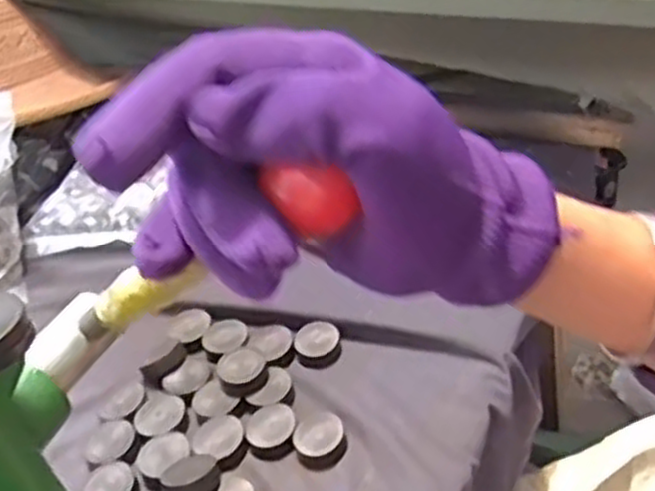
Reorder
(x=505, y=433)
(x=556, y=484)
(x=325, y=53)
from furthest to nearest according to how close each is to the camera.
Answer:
(x=556, y=484)
(x=505, y=433)
(x=325, y=53)

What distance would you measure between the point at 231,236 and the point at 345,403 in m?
0.323

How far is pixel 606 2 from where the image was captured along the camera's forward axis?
55.8cm

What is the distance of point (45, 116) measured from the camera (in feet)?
2.628

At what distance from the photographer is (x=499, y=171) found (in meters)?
0.251

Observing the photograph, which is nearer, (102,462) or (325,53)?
(325,53)

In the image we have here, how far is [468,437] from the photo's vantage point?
0.506 meters

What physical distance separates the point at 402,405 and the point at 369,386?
1.05 inches

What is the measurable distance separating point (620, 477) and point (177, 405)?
360 mm

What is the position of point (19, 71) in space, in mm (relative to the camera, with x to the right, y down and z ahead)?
(-305, -179, 818)

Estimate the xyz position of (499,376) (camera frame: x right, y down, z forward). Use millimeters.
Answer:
(122, 91, 536)

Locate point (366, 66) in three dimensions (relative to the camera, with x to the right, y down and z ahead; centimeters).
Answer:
(1.2, -5.5, 23.0)

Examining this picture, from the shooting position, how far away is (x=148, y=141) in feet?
0.723

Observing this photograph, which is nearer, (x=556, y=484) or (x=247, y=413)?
(x=247, y=413)

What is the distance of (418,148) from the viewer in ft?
0.723

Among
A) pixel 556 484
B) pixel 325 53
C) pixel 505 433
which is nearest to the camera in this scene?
pixel 325 53

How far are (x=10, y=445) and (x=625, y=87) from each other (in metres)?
0.634

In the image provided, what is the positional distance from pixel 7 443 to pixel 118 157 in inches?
5.78

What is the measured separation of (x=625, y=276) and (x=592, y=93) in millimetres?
548

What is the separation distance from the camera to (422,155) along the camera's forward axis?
221 millimetres

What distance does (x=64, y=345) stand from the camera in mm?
364

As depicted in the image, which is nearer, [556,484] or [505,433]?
[505,433]

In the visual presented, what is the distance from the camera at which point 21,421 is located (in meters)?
0.323
